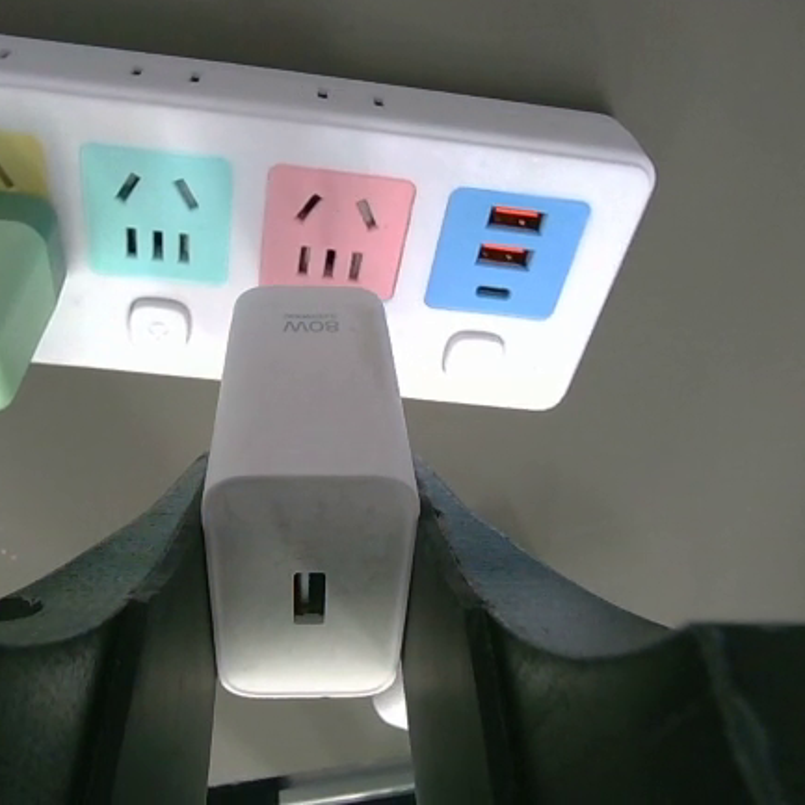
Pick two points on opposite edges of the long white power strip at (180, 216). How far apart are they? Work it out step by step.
Real size ≈ 8.3 cm
Edges: (160, 373), (200, 61)
Apparent size = √((200 − 160)² + (373 − 61)²) = 315 px
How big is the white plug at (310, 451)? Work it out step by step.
Real size ≈ 7.2 cm
Edges: (310, 289), (310, 696)
Apparent size = 696 − 289 = 407 px
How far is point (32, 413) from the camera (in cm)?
25.2
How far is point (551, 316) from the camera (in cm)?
19.4
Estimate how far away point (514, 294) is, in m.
0.19
